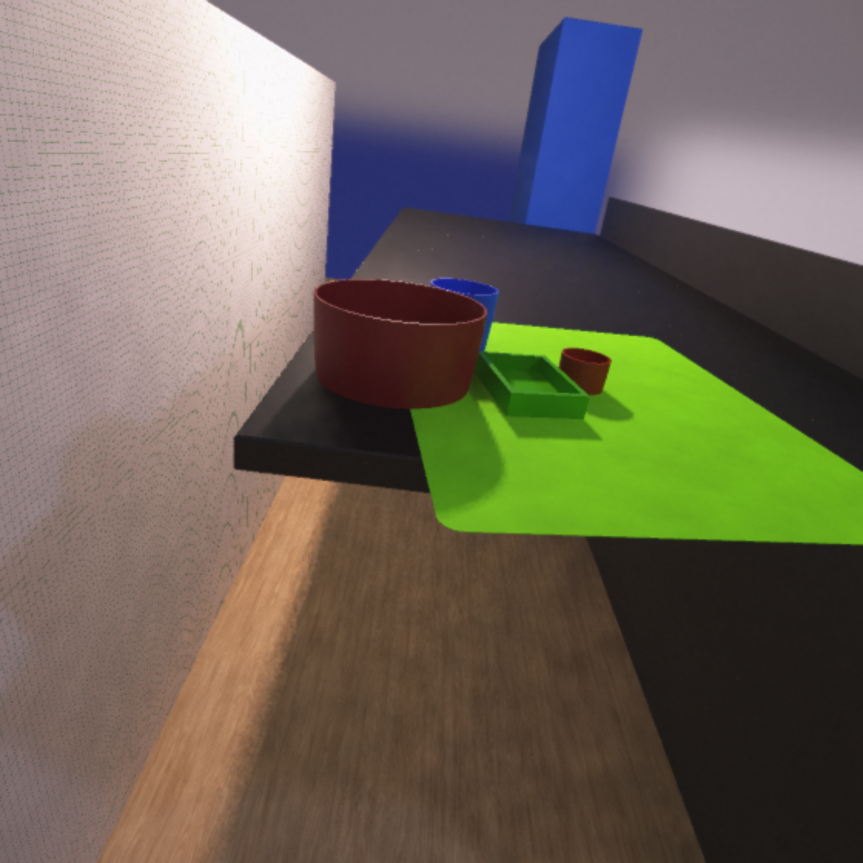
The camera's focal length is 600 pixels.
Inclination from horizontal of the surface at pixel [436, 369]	86°
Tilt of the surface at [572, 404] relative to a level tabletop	89°
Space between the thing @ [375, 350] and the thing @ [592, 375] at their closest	96 millimetres
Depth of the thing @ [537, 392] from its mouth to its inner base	17 millimetres
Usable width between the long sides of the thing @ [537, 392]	64 millimetres
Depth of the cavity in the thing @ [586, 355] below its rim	26 millimetres
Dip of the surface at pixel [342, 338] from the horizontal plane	87°
